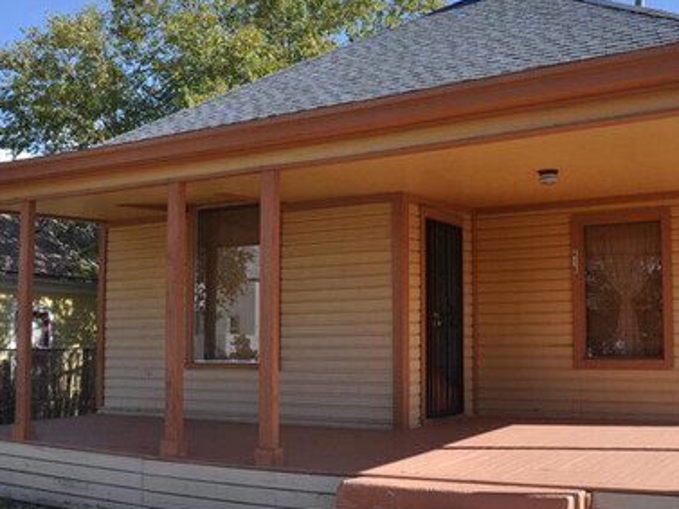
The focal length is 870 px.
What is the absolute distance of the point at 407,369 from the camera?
813 cm

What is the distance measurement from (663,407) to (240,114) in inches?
188

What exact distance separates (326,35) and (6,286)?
33.1ft

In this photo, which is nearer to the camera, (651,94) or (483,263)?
(651,94)

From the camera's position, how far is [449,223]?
8.97 meters

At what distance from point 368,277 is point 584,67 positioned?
3.95m

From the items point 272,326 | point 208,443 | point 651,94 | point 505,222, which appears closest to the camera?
point 651,94

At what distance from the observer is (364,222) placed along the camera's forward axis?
8.53 meters

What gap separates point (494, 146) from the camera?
6192 mm

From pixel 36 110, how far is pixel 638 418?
14414mm

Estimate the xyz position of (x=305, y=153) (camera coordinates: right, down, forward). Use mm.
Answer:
(-243, -719, 6249)

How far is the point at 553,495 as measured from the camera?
4.75 metres

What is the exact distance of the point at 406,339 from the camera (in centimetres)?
814

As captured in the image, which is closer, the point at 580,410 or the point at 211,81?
the point at 580,410

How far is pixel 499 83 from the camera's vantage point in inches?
204

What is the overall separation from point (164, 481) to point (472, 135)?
350cm

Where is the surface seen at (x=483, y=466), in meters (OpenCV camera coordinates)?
(0.95, 1.40, 5.71)

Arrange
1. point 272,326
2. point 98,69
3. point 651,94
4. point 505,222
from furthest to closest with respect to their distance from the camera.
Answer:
1. point 98,69
2. point 505,222
3. point 272,326
4. point 651,94

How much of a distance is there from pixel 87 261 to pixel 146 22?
17.9ft

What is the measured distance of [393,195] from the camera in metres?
8.27

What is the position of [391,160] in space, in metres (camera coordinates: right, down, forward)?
(0.41, -0.73, 6.82)

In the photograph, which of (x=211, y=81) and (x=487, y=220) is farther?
(x=211, y=81)

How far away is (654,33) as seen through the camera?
220 inches
